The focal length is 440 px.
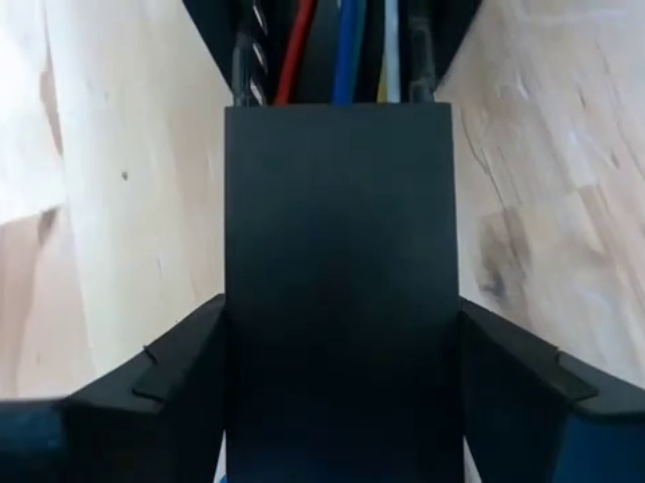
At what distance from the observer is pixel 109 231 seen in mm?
144

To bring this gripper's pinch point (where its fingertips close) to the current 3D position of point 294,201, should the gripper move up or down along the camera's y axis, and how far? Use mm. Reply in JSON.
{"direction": "up", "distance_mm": 26}

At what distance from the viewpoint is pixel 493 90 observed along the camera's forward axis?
0.136m

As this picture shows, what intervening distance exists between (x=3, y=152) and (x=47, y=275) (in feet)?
0.168

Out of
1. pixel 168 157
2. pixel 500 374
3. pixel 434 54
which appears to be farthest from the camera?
pixel 168 157

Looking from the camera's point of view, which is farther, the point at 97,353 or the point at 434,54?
the point at 97,353

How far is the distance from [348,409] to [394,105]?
6.1 centimetres

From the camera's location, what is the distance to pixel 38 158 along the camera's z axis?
0.152m

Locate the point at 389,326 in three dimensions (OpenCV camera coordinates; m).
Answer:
(0.013, 0.017, 0.087)

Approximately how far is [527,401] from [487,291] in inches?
2.27

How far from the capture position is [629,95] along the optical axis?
0.429 ft

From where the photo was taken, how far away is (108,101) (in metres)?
0.152

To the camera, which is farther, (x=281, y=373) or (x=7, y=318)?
(x=7, y=318)

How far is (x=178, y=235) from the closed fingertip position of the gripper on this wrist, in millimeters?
65

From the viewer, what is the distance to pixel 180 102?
0.149m

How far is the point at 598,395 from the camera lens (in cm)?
6.3

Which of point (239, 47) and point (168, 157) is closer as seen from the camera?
point (239, 47)

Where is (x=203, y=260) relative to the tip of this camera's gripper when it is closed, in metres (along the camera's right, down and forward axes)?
(-0.044, -0.012, 0.029)

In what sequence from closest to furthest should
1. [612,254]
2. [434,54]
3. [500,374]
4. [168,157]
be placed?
[500,374] < [434,54] < [612,254] < [168,157]

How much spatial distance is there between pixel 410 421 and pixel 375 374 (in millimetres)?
11

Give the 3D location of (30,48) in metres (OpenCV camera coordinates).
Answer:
(-0.111, -0.073, 0.160)

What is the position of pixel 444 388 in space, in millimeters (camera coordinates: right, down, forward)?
(24, 29, 87)

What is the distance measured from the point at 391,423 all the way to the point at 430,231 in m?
0.038

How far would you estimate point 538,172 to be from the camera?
0.130 meters

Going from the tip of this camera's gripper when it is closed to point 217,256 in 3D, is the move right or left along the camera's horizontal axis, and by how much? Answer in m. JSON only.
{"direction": "left", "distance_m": 0.039}

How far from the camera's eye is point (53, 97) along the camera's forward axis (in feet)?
0.510

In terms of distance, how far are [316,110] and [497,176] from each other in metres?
0.068
